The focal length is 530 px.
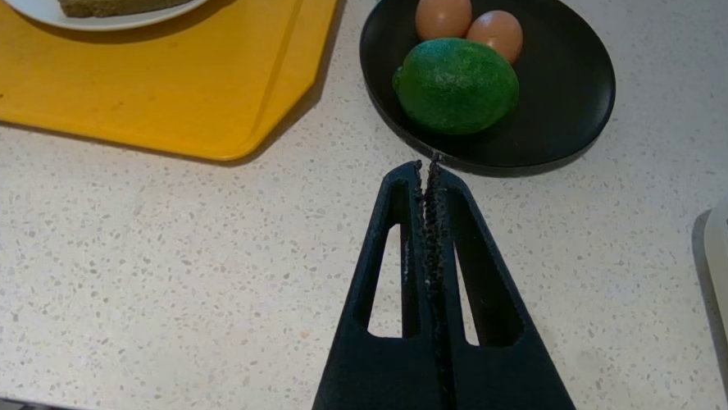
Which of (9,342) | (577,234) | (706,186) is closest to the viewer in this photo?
(9,342)

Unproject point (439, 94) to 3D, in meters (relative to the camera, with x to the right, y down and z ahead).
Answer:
(0.049, -0.072, 0.346)

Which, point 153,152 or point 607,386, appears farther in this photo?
point 153,152

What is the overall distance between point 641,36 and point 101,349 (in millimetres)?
488

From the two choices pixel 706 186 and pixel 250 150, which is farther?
pixel 706 186

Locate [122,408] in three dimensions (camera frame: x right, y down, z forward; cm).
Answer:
(-13.3, 11.2, 29.1)

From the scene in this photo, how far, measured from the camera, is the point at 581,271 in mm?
353

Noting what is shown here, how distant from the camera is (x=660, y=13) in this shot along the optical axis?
0.48 m

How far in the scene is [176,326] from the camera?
12.37 inches

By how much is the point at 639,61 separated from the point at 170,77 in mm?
386

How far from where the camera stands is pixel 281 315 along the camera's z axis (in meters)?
0.32

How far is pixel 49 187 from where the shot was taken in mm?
349

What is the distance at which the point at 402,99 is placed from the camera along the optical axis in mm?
362

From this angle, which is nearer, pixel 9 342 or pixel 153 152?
pixel 9 342

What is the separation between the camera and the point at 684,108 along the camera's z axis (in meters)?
0.43

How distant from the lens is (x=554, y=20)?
44.6cm

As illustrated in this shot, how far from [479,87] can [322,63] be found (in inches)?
5.40

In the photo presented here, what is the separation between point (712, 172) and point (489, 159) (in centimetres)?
18.3

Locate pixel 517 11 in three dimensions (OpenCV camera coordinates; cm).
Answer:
(13.2, -16.6, 45.2)

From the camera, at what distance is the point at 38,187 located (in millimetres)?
348

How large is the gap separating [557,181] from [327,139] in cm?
17.1

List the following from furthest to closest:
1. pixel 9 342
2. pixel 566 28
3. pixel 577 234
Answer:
pixel 566 28
pixel 577 234
pixel 9 342

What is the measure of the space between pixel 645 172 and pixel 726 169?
6.9cm
